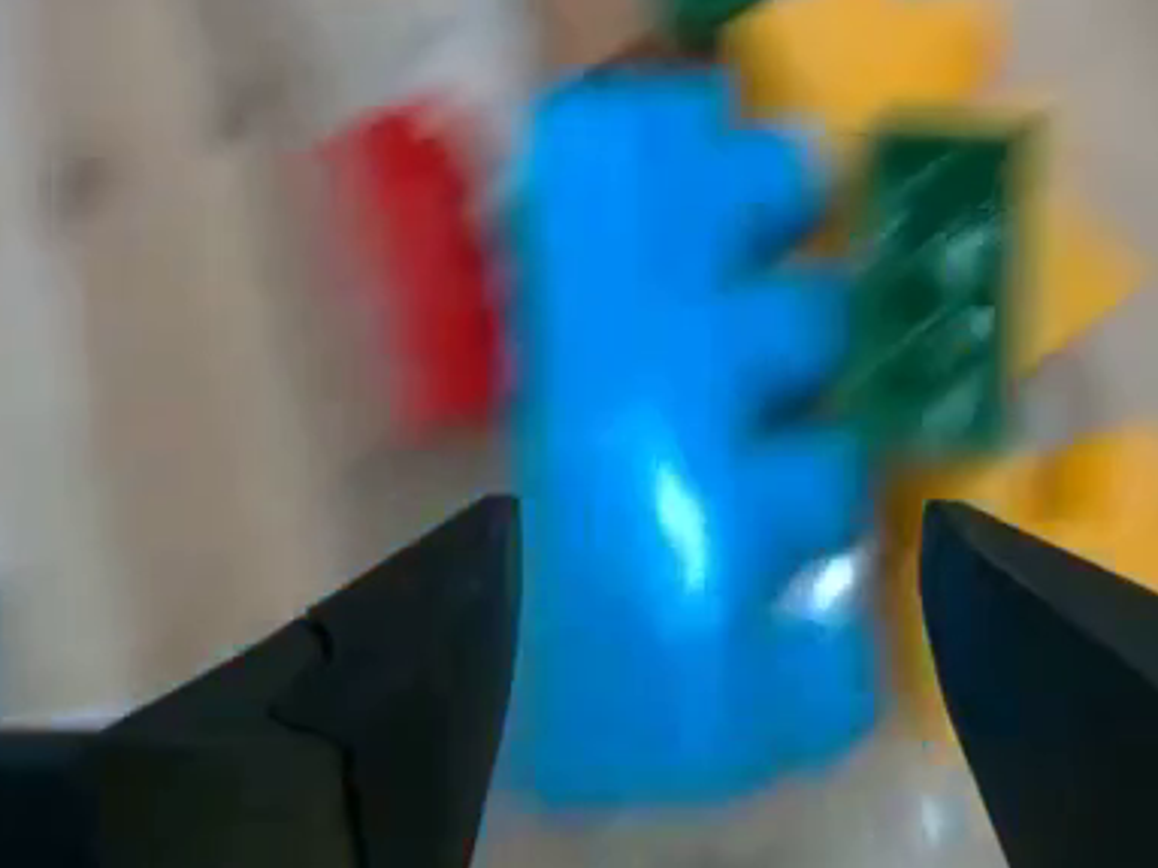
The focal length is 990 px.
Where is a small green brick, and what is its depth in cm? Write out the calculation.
Position in the image: (938, 231)
Opposite edges: (924, 456), (941, 130)
Apparent size = √((941 − 924)² + (456 − 130)²) = 326 px
Physical size ≈ 6.5 cm
Depth = focal length × physical size / apparent size = 990 × 6.5 / 326 = 19.7 cm
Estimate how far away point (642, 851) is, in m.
0.205
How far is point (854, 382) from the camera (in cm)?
18.5
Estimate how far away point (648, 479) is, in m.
0.168
